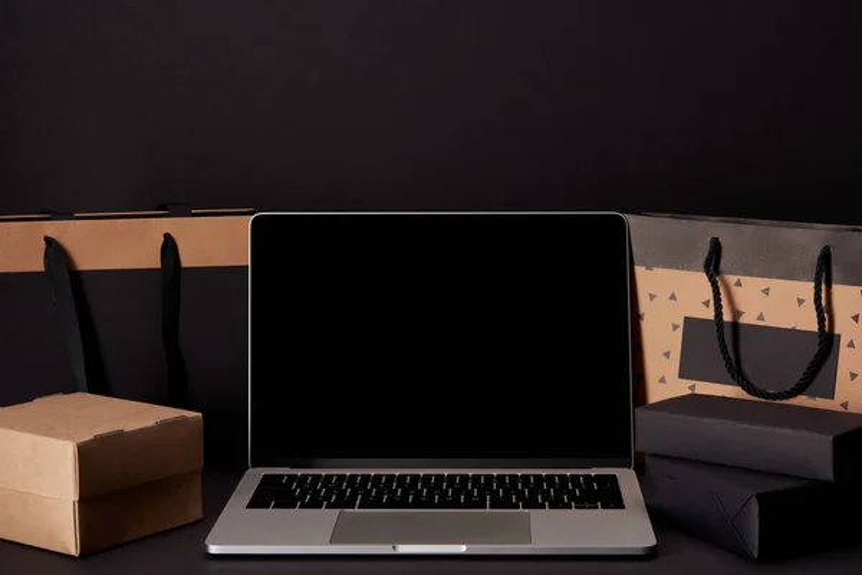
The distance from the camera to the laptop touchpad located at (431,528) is 49.8 inches.
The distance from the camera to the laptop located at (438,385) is 55.2 inches.
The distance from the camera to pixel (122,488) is 50.0 inches.
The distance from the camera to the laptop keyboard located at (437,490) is 52.3 inches.
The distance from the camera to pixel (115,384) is 56.9 inches.
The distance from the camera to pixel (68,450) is 48.5 inches.
